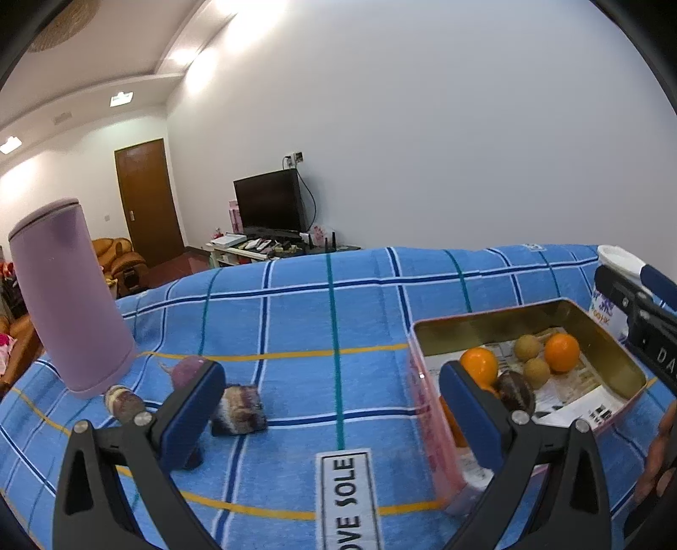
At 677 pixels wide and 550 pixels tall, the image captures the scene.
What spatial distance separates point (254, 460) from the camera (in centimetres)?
15.2

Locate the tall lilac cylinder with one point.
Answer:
(68, 296)

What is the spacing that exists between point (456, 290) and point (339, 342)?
147 mm

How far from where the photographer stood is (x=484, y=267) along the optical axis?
0.28m

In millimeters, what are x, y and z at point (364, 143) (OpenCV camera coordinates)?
(183, -821, 1285)

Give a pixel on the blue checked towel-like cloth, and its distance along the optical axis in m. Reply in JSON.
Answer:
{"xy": [339, 305], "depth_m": 0.285}

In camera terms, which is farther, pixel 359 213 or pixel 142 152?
pixel 142 152

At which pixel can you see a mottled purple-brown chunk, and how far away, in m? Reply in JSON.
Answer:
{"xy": [239, 409], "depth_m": 0.163}

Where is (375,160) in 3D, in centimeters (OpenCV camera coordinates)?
(24.5, -71.2, 129.1)

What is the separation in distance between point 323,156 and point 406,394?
1.60 m

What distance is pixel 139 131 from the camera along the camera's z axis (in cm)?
272.8

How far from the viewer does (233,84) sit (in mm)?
1718

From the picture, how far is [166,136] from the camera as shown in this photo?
3123 millimetres

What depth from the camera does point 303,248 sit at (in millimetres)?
1567

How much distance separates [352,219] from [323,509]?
1.56 m

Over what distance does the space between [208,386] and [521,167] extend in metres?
1.27

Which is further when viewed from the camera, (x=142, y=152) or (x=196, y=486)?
(x=142, y=152)

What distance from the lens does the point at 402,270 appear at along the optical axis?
0.30 metres

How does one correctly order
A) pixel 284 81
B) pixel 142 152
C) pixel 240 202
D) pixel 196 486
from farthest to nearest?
pixel 142 152 > pixel 240 202 > pixel 284 81 > pixel 196 486

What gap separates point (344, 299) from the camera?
28.7cm
